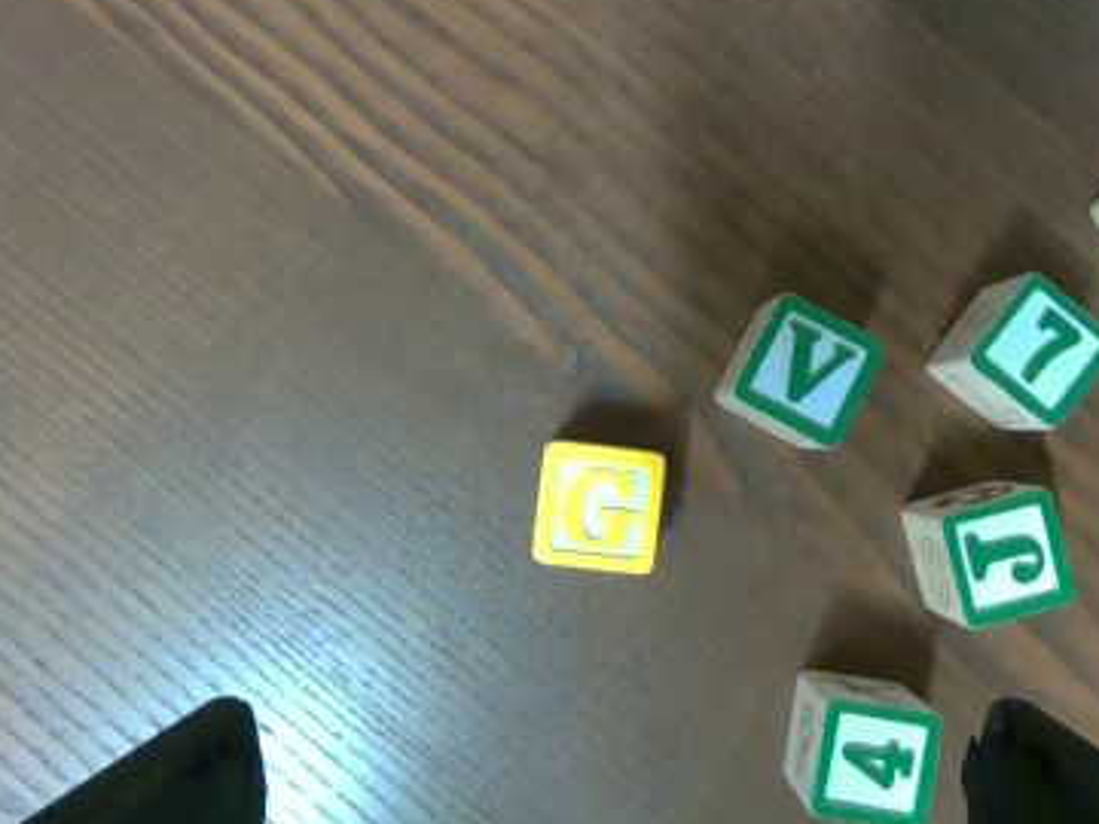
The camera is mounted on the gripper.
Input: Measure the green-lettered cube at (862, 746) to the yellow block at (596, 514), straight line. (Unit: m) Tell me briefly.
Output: 0.089 metres
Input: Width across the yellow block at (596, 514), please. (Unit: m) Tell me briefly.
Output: Roughly 0.029 metres.
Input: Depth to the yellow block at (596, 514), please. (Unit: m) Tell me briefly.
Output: 0.245 metres.
